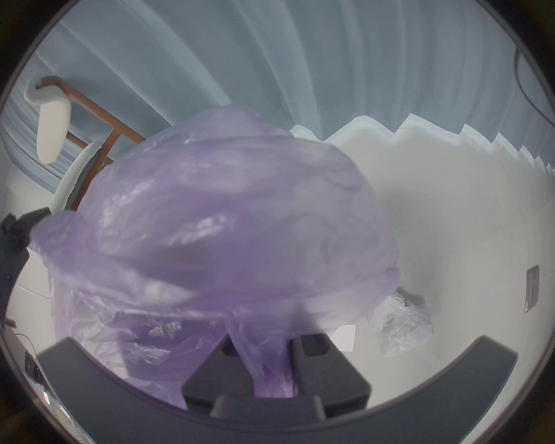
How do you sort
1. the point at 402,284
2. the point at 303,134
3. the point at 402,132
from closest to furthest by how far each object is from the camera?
the point at 402,284 → the point at 402,132 → the point at 303,134

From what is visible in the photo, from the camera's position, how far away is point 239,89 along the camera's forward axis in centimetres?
26.5

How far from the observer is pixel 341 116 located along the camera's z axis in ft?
1.025

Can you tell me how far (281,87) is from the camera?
0.304m

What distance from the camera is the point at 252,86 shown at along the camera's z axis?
0.896ft

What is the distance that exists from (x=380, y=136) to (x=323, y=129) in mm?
161

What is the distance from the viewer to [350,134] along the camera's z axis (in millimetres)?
362

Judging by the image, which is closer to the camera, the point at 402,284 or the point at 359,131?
the point at 402,284

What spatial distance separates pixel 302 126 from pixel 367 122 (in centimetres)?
20.1

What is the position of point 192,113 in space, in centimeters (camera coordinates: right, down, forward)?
(-24.0, -31.1, 33.5)

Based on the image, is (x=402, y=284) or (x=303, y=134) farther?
(x=303, y=134)

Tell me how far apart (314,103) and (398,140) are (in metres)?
0.241

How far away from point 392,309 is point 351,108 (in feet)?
1.443

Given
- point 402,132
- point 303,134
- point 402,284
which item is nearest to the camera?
point 402,284

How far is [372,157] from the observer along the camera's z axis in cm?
31.8

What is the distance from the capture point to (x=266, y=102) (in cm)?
31.6

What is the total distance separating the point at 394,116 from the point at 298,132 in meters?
0.288

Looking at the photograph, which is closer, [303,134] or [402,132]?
[402,132]

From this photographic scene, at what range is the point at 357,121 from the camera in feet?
1.116

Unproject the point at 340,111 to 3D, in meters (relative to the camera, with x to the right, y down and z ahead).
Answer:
(0.159, -0.274, 0.300)

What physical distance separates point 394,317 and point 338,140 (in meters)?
0.431

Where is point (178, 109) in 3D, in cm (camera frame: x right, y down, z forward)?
(-27.0, -30.9, 30.3)

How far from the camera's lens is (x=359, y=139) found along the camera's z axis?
347 mm
